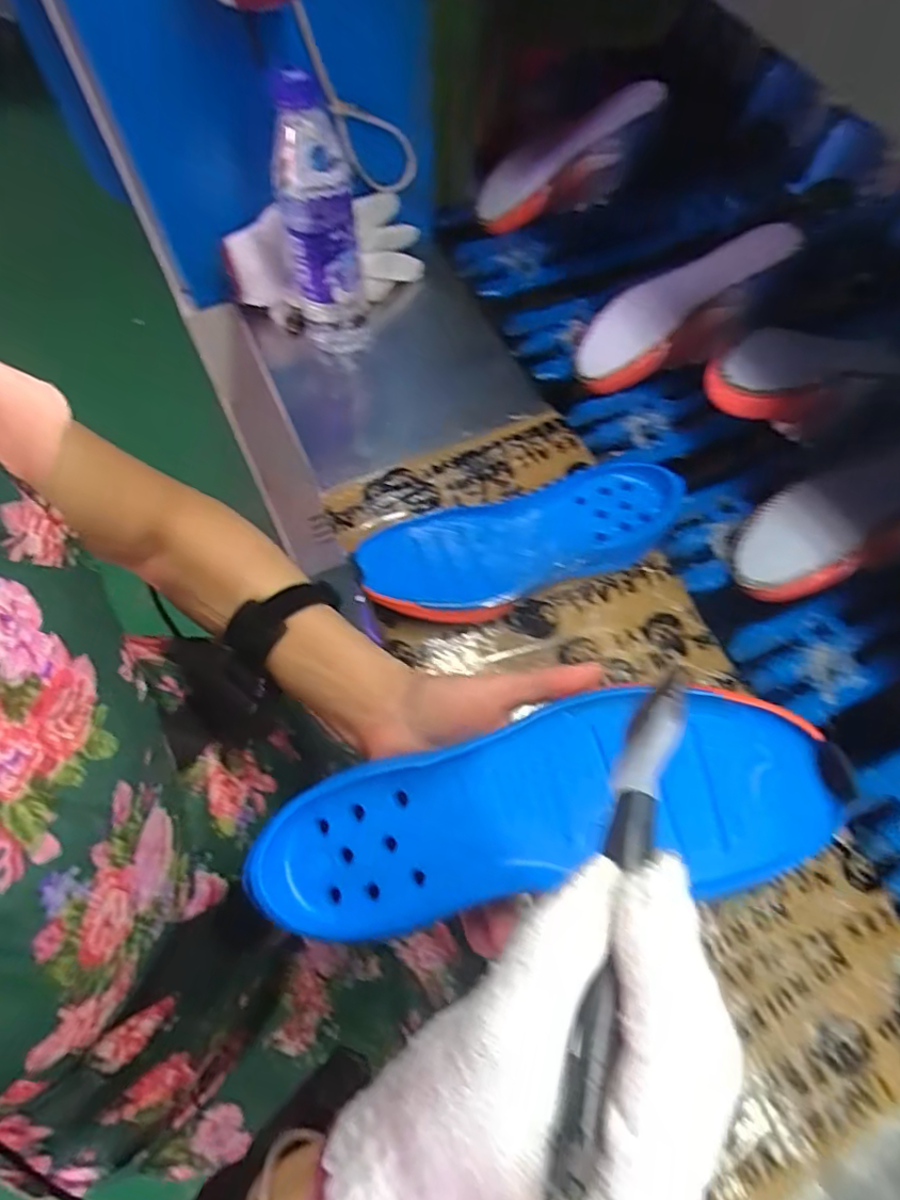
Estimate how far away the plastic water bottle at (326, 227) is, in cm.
56.1
